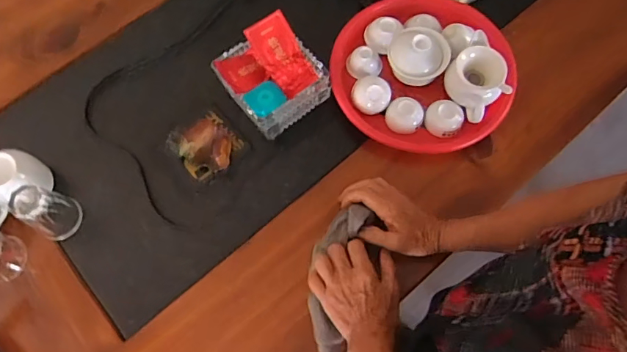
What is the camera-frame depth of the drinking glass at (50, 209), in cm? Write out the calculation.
Edge pixels: (11, 192), (80, 227)
True size across the view ~ 9.9 cm
Size in the image = sqrt((80 - 11)**2 + (227 - 192)**2) = 77 px
Focal length ~ 460 px
Depth = focal length * true size / size in the image = 460 * 9.9 / 77 = 59.1 cm
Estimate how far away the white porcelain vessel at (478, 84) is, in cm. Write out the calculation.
Edge pixels: (452, 100), (502, 55)
True size across the view ~ 9.4 cm
Size in the image = sqrt((502 - 452)**2 + (100 - 55)**2) = 67 px
Depth = focal length * true size / size in the image = 460 * 9.4 / 67 = 64.5 cm
